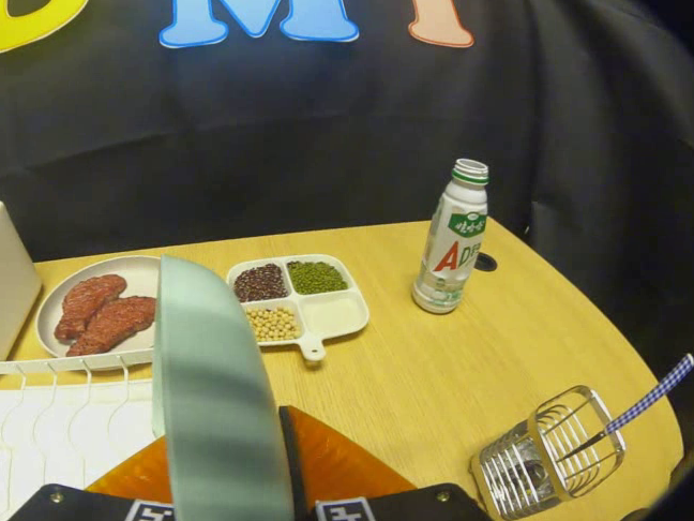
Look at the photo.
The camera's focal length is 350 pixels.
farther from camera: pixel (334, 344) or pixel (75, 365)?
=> pixel (334, 344)
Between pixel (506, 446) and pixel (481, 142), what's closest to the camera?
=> Pixel (506, 446) is closest.
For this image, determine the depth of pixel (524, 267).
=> Close to 558 mm.
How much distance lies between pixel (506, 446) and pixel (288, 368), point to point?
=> approx 226 mm
